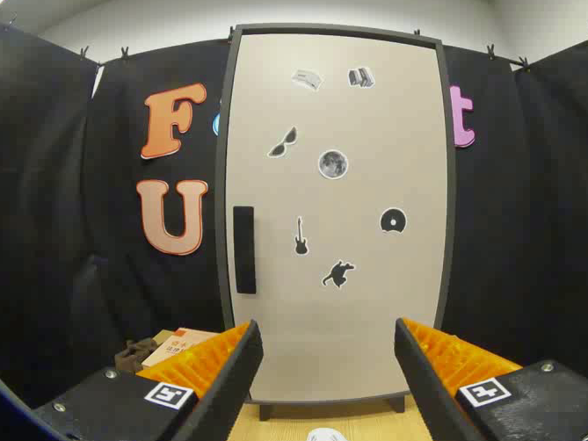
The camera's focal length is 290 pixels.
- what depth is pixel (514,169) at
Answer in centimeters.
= 86.9
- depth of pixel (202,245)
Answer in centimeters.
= 94.8
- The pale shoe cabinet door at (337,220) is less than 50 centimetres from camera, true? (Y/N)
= Y
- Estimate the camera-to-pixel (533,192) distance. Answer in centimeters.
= 86.4
